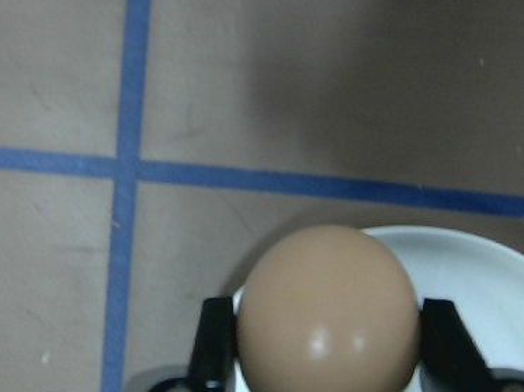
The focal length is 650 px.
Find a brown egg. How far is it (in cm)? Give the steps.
Position in the image: (326, 309)
Edge pixels: (238, 332), (417, 332)
Apparent span = 417 - 238 = 179 px
Physical span ≈ 3.9 cm
Depth = focal length × physical span / apparent span = 650 × 3.9 / 179 = 14.2 cm
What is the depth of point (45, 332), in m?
0.291
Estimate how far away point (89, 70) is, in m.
0.264
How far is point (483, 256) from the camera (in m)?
0.265
